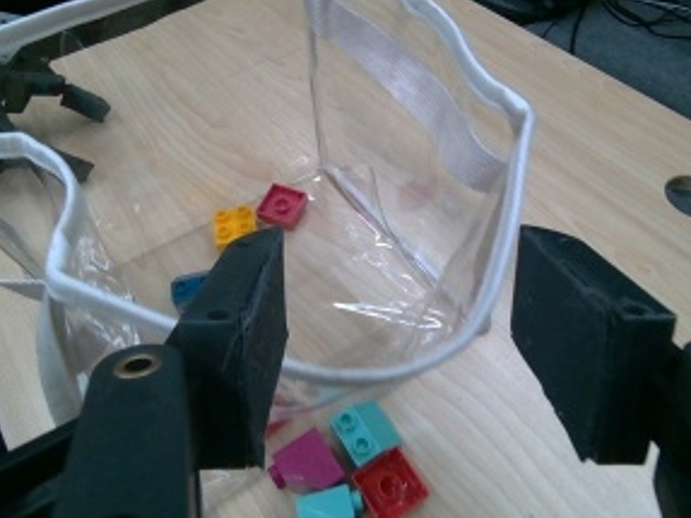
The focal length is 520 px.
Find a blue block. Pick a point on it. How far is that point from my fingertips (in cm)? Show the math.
Where the fingertips would meet: at (396, 269), depth ≈ 11.2 cm
Blue block: at (362, 425), depth ≈ 29.8 cm
Forward = object depth - fingertip depth = 29.8 - 11.2 = 18.6 cm
Right of the fingertips ≈ -0.5 cm
Down from the fingertips ≈ 10.3 cm
Straight-line distance = √(forward² + right² + down²) = √(18.6² + (-0.5)² + 10.3²) = 21.3 cm
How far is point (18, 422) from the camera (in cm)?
33.0
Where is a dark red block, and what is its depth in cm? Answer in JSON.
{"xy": [388, 485], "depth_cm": 28.7}
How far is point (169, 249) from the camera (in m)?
0.410
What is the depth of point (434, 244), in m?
0.408
